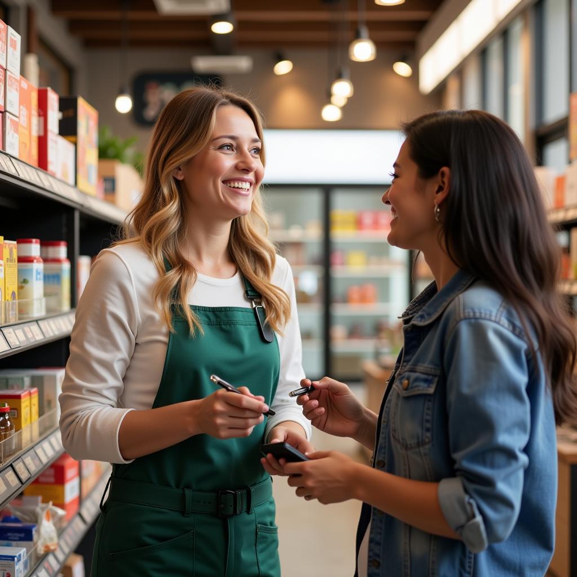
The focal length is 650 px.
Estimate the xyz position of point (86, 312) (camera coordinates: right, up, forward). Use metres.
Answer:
(-0.50, -0.06, 1.59)

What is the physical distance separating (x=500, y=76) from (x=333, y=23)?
2.13 meters

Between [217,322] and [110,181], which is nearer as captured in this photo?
[217,322]

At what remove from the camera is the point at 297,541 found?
13.3 ft

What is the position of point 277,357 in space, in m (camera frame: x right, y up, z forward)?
(-0.03, -0.19, 1.81)

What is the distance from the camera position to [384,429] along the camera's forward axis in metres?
1.36

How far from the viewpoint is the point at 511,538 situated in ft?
4.06

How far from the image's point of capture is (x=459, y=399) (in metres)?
1.12

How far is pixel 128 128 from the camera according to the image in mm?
8641

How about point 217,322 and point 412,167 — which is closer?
point 412,167

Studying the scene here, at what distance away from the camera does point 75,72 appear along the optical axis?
8250 millimetres

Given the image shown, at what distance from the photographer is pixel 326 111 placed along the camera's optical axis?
7488 millimetres

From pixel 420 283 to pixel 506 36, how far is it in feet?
10.9

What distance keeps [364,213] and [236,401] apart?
8.31 metres

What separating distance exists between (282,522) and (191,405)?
10.5 feet

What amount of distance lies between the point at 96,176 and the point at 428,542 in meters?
2.59

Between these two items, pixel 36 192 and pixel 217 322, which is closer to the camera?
pixel 217 322

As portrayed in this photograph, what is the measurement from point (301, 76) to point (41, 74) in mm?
3367

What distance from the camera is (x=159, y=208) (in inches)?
72.5

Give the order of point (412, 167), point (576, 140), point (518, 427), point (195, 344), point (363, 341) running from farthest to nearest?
point (363, 341) > point (576, 140) > point (195, 344) > point (412, 167) > point (518, 427)

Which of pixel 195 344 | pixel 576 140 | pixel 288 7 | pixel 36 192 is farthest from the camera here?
pixel 288 7

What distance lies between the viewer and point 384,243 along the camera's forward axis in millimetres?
9758

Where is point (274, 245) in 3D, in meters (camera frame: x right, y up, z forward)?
(-0.04, 0.14, 2.10)
